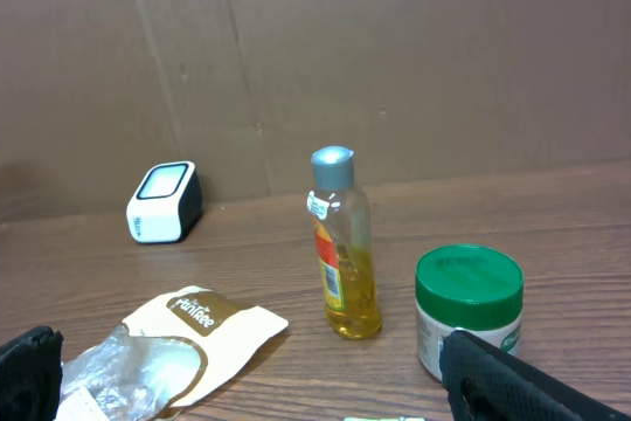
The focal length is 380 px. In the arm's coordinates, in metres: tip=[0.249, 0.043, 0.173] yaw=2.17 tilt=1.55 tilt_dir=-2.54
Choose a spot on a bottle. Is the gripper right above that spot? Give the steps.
Bottle: at (338, 200)
Spot straight below the gripper: below the image
Offset right in the image ≈ 0.046 m
Offset up in the image ≈ 0.190 m
Image right, in the arm's axes = (cos(yaw), sin(yaw)) = (cos(2.17), sin(2.17)) = (-0.564, 0.826)
Image up, in the arm's axes = (-sin(yaw), cos(yaw)) = (-0.826, -0.564)
Move = offset right × image right + offset up × image up = 0.046 × (-0.564, 0.826) + 0.190 × (-0.826, -0.564) = (-0.183, -0.069) m
New position = tip + move = (0.249, 0.043) + (-0.183, -0.069) = (0.066, -0.026) m
Distance to move = √((-0.183)² + (-0.069)²) = 0.196 m
Lined up (within 0.02 m)? 0.196 ≥ 0.02, so no
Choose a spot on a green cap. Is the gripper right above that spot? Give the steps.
Green cap: at (467, 275)
Spot straight below the gripper: below the image
Offset right in the image ≈ 0.119 m
Offset up in the image ≈ 0.139 m
Image right, in the arm's axes = (cos(yaw), sin(yaw)) = (cos(2.17), sin(2.17)) = (-0.564, 0.826)
Image up, in the arm's axes = (-sin(yaw), cos(yaw)) = (-0.826, -0.564)
Move = offset right × image right + offset up × image up = 0.119 × (-0.564, 0.826) + 0.139 × (-0.826, -0.564) = (-0.182, 0.020) m
New position = tip + move = (0.249, 0.043) + (-0.182, 0.020) = (0.067, 0.063) m
Distance to move = √((-0.182)² + 0.020²) = 0.183 m
Lined up (within 0.02 m)? 0.183 ≥ 0.02, so no
